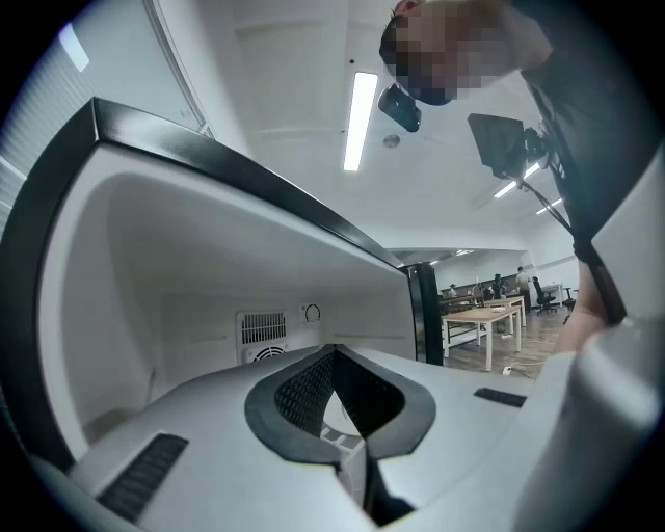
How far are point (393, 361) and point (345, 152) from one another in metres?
2.171

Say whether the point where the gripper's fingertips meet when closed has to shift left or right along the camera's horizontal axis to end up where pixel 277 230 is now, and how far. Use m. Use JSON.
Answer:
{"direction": "left", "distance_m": 0.036}

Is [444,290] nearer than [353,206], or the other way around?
[353,206]

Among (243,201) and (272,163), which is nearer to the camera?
(243,201)

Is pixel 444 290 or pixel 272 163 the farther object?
pixel 444 290

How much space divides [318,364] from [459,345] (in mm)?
3936

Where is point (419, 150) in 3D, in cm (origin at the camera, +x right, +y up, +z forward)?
(146.2, 200.8, 206.7)

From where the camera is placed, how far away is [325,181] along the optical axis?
2698 mm

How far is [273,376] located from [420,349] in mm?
316

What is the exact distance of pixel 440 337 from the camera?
0.266 m

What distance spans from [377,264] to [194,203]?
0.165 meters

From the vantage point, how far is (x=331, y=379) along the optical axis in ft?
0.321

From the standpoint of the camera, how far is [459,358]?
1993 mm

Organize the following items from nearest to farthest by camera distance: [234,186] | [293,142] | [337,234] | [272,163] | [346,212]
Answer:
1. [234,186]
2. [337,234]
3. [293,142]
4. [272,163]
5. [346,212]

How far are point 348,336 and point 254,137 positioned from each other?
248.7 centimetres

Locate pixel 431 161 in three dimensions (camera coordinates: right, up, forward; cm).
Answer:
(180.7, 196.4, 224.4)

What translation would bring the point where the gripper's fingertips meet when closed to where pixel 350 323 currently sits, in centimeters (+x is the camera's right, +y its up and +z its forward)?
(3.6, -7.3, 24.6)

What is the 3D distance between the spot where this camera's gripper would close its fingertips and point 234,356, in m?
0.206

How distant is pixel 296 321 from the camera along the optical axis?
0.322m

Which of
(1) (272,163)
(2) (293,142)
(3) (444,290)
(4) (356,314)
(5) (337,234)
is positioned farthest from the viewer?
(3) (444,290)

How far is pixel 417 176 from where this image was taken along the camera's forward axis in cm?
257.2

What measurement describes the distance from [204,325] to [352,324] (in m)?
0.290

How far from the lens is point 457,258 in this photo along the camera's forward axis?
3.870 m

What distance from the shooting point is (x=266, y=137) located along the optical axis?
5.724 ft

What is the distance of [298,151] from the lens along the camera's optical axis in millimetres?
2095

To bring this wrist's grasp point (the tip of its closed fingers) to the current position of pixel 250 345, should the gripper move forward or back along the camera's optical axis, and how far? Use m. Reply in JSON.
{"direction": "forward", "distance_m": 0.123}

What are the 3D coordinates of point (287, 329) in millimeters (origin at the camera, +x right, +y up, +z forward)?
(-89, -121, 298)
